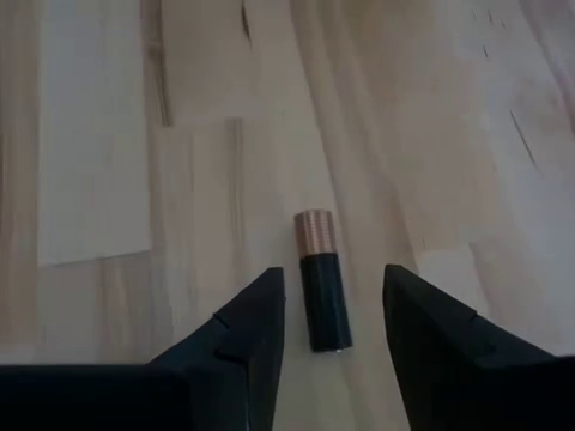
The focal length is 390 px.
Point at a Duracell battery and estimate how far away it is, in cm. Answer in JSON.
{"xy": [316, 241], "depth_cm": 14.1}
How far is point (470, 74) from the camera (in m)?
0.173
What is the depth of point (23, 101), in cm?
16.0
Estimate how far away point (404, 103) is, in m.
0.167
